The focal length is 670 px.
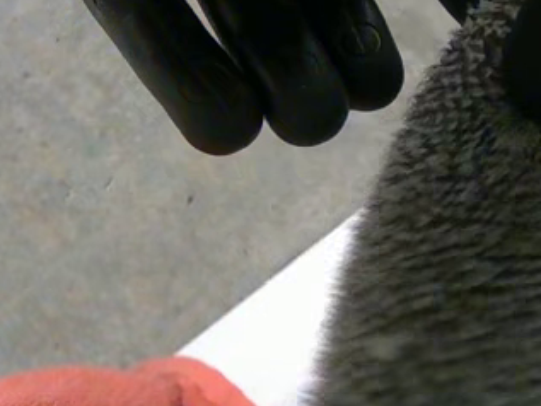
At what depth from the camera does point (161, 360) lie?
40.4 cm

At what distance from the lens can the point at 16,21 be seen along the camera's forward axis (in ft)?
1.708

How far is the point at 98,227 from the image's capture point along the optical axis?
0.572 metres

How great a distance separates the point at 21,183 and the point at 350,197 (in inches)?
10.56

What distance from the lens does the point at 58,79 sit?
536mm

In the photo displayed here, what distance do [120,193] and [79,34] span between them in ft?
0.421

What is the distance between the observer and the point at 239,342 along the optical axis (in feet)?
1.845

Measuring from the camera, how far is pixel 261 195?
1.939 ft

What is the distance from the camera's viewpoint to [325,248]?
0.596 metres

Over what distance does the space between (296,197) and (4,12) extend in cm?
26.8

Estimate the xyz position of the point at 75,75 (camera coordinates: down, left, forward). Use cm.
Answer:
(-9.9, 14.7, 53.8)

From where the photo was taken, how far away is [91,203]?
56.5cm

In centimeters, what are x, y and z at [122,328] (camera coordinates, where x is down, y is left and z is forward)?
(10.4, 12.1, 59.7)

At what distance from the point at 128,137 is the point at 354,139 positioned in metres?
0.189

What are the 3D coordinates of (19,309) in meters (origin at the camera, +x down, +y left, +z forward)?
(0.083, 0.196, 0.577)

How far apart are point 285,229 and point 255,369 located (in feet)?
0.431

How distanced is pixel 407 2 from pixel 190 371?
1.196ft

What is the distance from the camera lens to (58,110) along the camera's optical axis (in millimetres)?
542
